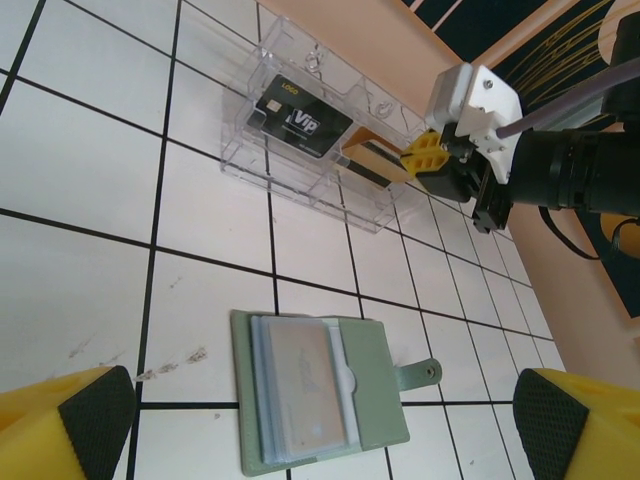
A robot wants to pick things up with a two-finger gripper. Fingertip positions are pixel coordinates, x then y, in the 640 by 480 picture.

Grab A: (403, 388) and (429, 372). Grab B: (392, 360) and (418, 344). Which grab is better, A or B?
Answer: A

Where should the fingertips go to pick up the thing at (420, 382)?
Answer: [[402, 345], [428, 409]]

